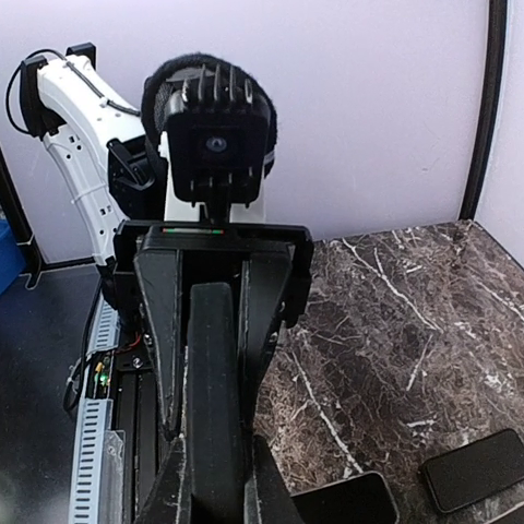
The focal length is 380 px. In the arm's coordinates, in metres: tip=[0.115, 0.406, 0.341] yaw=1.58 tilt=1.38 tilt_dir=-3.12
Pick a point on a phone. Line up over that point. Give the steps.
Phone: at (473, 472)
Where the gripper would land: (218, 453)
Offset right in the picture ≈ 0.277 m
Offset up in the picture ≈ 0.068 m (as if seen from straight overhead; perspective puts the point's pixel below the landing spot)
Picture right, in the arm's axes = (cos(yaw), sin(yaw)) = (cos(1.58), sin(1.58)) = (-0.009, 1.000)
Picture up, in the arm's axes = (-sin(yaw), cos(yaw)) = (-1.000, -0.009)
Move = offset right * picture right + offset up * picture up = 0.277 * (-0.009, 1.000) + 0.068 * (-1.000, -0.009) = (-0.070, 0.276) m
Goal = tip + move = (0.115, 0.406) + (-0.070, 0.276) = (0.045, 0.682) m
Length of the move = sqrt((-0.070)^2 + 0.276^2) = 0.285 m
Already lined up (within 0.02 m)? 0.285 >= 0.02, so no
